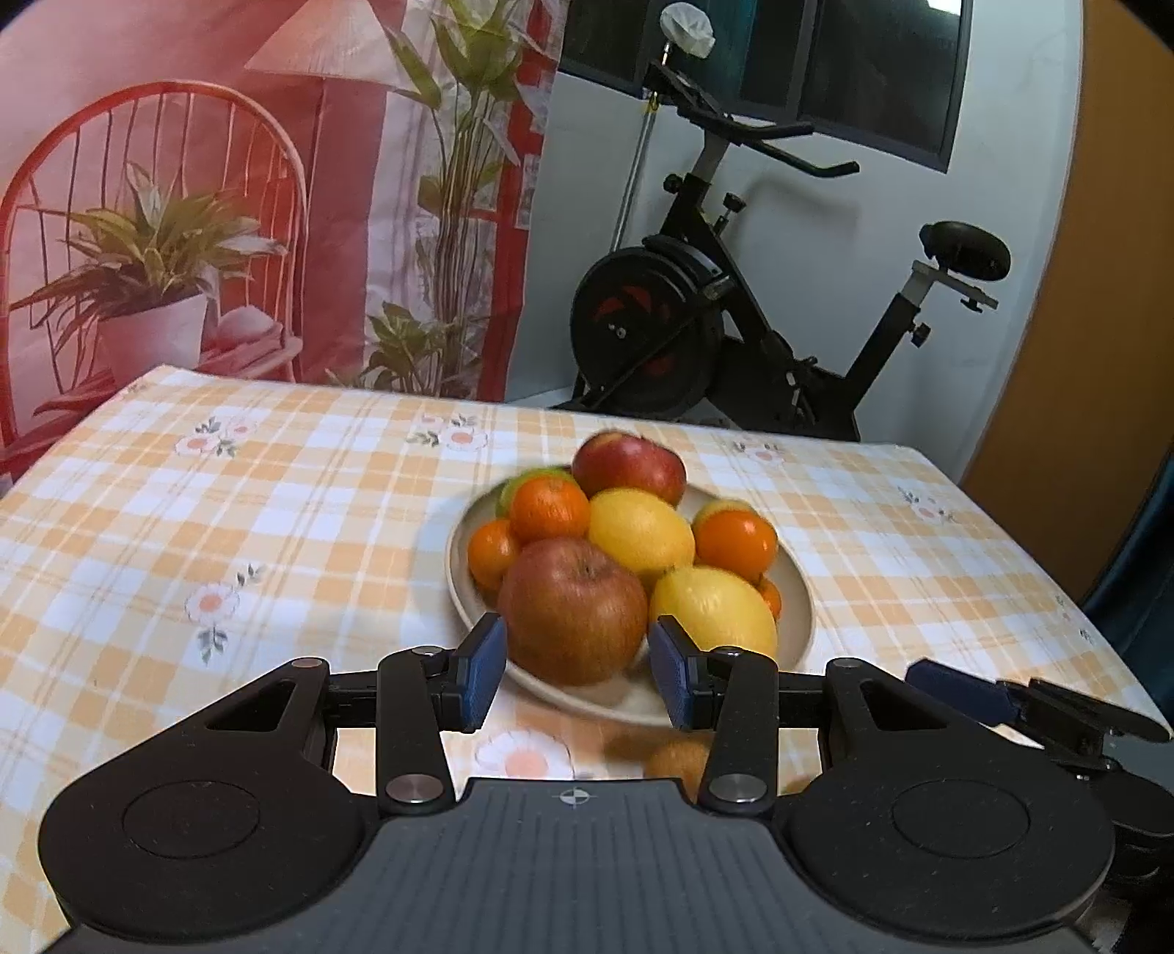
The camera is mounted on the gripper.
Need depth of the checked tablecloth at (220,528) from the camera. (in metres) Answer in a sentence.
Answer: Along the camera's viewing axis, the checked tablecloth at (220,528) is 0.281 m out.
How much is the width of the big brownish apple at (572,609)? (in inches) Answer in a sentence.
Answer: The estimated width of the big brownish apple at (572,609) is 2.5 in.
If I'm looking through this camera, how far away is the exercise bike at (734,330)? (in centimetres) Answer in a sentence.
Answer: The distance between the lens and the exercise bike at (734,330) is 128.3 cm.
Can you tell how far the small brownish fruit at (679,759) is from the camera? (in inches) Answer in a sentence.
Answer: Seen from the camera, the small brownish fruit at (679,759) lies at a depth of 7.4 in.
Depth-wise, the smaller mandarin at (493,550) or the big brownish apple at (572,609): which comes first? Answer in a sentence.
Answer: Of the smaller mandarin at (493,550) and the big brownish apple at (572,609), nearest the camera position is the big brownish apple.
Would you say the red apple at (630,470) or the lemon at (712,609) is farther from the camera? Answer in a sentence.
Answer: Comparing the red apple at (630,470) with the lemon at (712,609), the object at greater depth is the red apple.
